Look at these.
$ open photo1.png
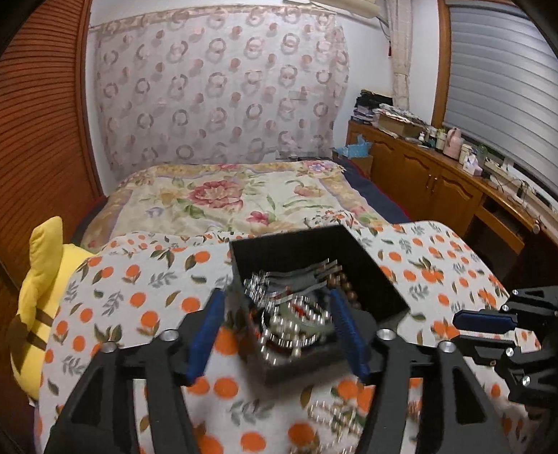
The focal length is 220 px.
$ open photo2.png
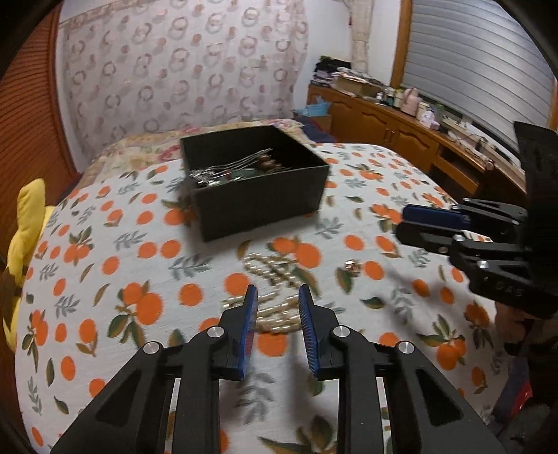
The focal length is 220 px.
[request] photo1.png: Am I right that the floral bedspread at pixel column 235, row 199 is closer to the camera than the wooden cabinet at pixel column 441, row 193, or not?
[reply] yes
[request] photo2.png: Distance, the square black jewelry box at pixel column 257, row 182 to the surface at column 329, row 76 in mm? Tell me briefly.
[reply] Close to 2199 millimeters.
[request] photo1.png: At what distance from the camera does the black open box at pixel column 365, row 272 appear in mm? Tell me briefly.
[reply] 212 millimeters, roughly.
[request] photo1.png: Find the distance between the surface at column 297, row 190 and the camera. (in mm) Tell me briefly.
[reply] The depth is 1096 millimeters.
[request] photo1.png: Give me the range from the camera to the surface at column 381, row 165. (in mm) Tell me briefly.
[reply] 1710 millimeters from the camera.
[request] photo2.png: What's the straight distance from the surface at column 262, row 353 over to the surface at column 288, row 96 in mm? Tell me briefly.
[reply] My estimate is 2306 millimeters.
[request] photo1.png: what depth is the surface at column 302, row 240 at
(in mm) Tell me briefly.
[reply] I'd say 238 millimeters.
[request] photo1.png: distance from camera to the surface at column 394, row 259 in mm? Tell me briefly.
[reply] Looks like 289 millimeters.
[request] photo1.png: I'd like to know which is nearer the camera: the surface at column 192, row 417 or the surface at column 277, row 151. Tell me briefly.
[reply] The closer one is the surface at column 192, row 417.
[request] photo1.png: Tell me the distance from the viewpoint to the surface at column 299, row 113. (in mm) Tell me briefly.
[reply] About 1871 millimeters from the camera.
